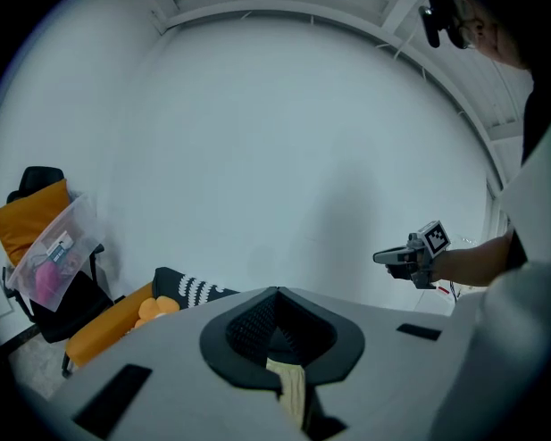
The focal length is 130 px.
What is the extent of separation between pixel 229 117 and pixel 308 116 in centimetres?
40.1

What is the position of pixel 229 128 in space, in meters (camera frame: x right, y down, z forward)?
(-0.233, -0.467, 0.585)

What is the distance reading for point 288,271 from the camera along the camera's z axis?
26.14 inches

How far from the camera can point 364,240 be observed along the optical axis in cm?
64.5

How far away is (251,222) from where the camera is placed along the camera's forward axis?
0.637 meters

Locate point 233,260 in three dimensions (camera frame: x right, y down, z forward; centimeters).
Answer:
(-21.3, 20.3, 65.8)

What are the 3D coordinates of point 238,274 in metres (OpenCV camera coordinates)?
(-0.190, 0.282, 0.665)

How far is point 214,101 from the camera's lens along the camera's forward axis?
1.852 feet

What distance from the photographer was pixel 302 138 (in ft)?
1.934

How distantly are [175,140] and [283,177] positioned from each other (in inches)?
25.45

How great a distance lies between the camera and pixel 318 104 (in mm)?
564

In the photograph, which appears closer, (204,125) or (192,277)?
(204,125)

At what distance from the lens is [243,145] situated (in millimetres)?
595

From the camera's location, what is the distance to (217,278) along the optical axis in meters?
0.668

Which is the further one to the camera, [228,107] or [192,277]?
[192,277]

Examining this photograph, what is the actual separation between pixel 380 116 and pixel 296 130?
1.814 ft

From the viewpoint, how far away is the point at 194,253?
2.153ft

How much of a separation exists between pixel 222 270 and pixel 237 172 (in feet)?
1.664

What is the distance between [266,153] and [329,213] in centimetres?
41.7

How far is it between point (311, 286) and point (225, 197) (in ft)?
2.086
